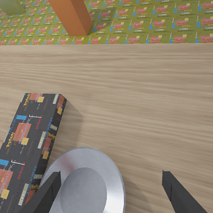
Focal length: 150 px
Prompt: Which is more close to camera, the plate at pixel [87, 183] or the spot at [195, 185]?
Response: The spot at [195, 185].

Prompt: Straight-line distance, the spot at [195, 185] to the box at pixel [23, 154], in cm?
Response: ~30.2 centimetres.

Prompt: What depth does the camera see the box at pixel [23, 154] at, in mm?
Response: ~298 millimetres.

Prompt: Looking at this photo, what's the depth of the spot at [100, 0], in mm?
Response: ~1977 millimetres.

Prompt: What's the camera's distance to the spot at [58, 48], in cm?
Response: ~44.8 centimetres.

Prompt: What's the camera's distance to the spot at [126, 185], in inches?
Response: ~9.9 inches.

